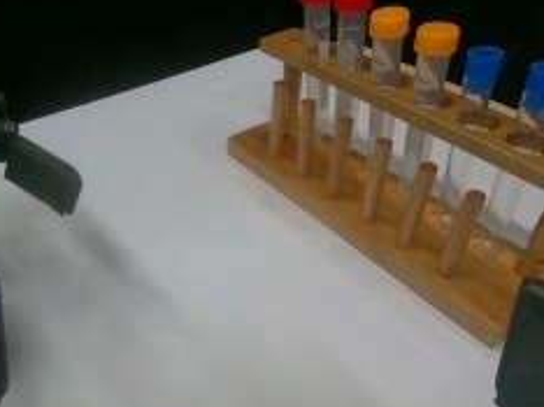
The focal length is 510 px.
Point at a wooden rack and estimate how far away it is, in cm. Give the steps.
Position in the image: (468, 280)
Edges: (380, 264), (457, 92)
Apparent span = sqrt((457 - 380)**2 + (264 - 92)**2) = 188 px
Physical span ~ 10.8 cm
Distance = focal length * physical span / apparent span = 510 * 10.8 / 188 = 29.3 cm
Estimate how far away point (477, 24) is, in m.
1.313
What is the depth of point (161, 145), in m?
0.427
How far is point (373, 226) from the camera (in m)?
0.321
